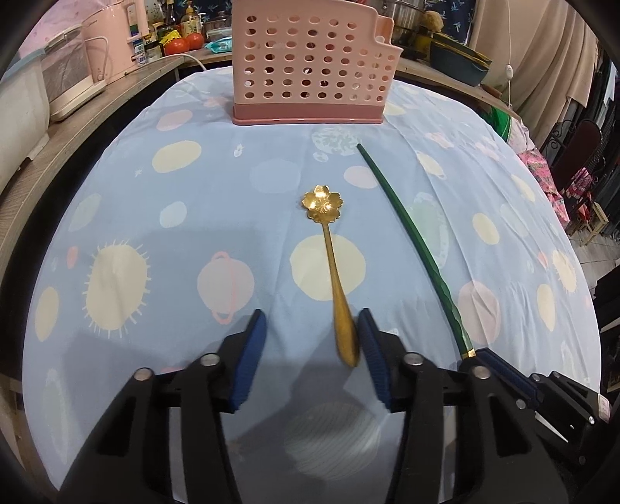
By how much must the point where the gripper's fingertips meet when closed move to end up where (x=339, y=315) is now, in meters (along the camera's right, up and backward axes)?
(0.016, 0.000, 0.004)

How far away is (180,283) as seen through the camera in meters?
0.127

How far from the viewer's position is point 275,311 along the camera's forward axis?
0.412ft

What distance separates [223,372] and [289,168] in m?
0.161

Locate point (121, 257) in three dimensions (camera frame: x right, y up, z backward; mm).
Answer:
(-134, -4, -130)

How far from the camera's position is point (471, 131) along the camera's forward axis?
30.8cm

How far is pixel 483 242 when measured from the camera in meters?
0.167

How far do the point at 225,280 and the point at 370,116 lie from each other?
249 mm

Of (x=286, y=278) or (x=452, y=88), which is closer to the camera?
(x=286, y=278)

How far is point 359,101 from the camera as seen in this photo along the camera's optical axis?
0.752 ft

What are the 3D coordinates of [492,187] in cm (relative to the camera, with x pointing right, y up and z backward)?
(21.5, 7.5, -21.4)

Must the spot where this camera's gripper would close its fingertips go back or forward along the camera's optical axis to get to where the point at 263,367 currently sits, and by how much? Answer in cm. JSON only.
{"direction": "back", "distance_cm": 2.2}

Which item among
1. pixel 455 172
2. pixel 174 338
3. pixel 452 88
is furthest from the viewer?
pixel 452 88

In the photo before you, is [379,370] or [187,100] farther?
[187,100]

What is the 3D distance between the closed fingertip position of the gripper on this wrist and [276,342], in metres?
0.026

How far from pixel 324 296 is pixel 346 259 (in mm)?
29

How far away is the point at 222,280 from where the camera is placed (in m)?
0.132

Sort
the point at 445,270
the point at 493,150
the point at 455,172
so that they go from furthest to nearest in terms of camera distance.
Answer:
the point at 493,150, the point at 455,172, the point at 445,270

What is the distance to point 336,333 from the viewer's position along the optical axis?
0.399 feet

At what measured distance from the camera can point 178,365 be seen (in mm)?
102

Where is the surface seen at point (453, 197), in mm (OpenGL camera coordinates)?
(135, 51, -192)

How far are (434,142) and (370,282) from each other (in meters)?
0.222

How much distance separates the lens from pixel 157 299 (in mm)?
120

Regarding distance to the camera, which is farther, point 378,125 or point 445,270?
point 378,125

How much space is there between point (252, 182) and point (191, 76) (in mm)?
400

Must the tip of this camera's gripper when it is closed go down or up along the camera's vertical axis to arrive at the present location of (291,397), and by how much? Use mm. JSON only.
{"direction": "down", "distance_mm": 37}

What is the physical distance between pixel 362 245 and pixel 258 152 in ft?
0.409
